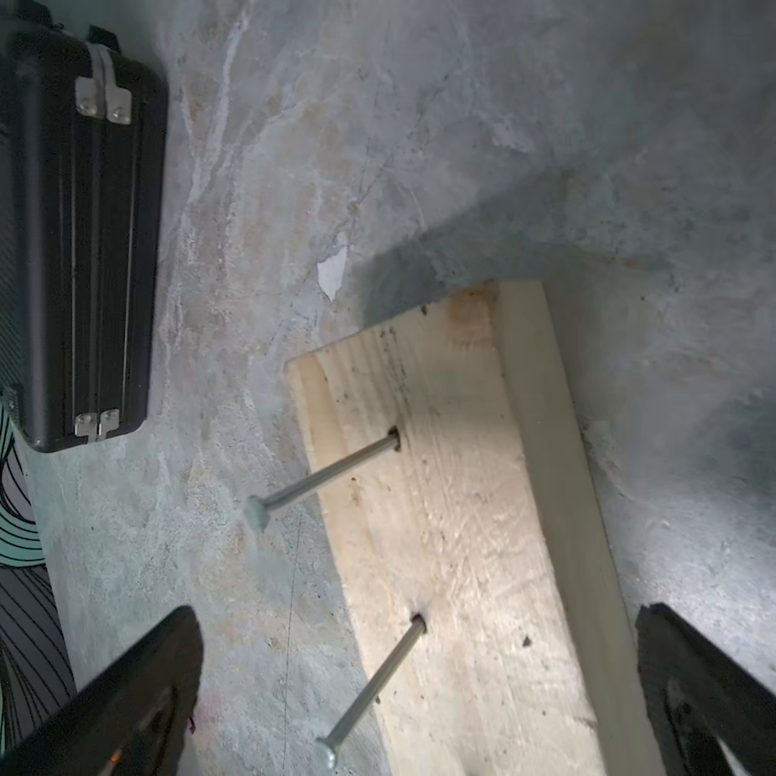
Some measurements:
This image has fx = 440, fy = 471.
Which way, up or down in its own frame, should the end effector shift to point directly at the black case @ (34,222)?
Move the gripper up.
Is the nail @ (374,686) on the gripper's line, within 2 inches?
Yes.
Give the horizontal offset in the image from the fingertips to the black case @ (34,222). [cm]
It comes to 18 centimeters left.
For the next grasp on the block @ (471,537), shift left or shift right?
Right, no doubt.
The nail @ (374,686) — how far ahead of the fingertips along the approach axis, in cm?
The nail @ (374,686): 1 centimeter.
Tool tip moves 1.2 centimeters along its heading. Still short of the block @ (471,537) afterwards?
Yes.
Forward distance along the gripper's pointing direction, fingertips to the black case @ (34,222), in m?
I'd say 0.16 meters.
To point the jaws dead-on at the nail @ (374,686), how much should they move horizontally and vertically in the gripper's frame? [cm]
It's 1 centimeter left and 3 centimeters down.
